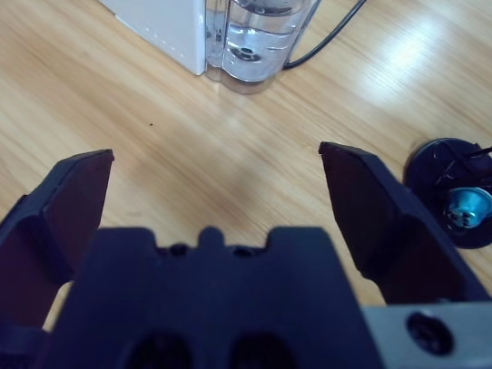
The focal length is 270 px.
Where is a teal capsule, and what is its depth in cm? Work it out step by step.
Position in the image: (466, 205)
Edges: (468, 188), (468, 228)
Size in the image = 228 - 188 = 40 px
Actual size ≈ 3.5 cm
Depth = focal length * actual size / size in the image = 270 * 3.5 / 40 = 23.6 cm
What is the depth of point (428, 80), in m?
0.30
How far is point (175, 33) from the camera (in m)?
0.25
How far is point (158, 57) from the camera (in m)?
0.30
